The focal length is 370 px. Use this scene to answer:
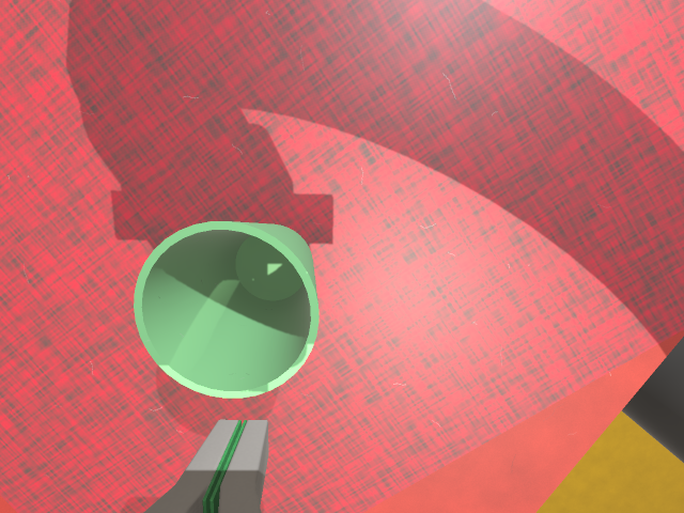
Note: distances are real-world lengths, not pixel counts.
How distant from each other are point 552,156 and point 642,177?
52 millimetres

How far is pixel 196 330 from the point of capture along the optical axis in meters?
0.164

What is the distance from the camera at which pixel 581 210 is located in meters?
0.208

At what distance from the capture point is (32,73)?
0.201 metres

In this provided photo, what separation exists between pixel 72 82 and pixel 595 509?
1830 mm

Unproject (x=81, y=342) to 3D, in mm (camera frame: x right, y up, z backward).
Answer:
(-161, -53, -231)

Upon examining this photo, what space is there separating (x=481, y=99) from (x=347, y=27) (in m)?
0.080

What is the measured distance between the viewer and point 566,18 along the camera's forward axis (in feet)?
0.624

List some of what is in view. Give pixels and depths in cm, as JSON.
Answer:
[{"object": "cup", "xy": [229, 307], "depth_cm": 19.4}]

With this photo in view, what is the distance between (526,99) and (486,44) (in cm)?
3.5

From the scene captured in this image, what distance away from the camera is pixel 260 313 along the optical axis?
0.663 ft

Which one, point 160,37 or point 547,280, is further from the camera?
point 547,280

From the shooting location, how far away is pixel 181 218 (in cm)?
21.4

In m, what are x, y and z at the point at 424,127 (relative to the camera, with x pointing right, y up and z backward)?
(0.045, 0.070, -0.202)

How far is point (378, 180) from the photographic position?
208 mm

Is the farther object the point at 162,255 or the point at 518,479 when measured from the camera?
the point at 518,479

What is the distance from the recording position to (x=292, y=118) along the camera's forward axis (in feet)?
0.664

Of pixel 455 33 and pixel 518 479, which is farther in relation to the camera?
pixel 518 479
